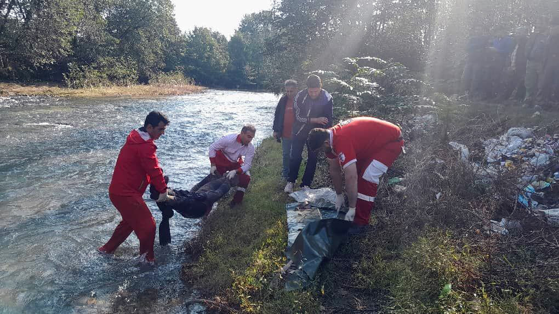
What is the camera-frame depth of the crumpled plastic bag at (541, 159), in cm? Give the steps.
Edge pixels: (529, 161), (549, 161)
True span across the view ≈ 29.1 cm
Span in pixels = 549 - 529 = 20 px
Focal length ≈ 340 px
Depth = focal length · true span / span in pixels = 340 · 29.1 / 20 = 494.7 cm
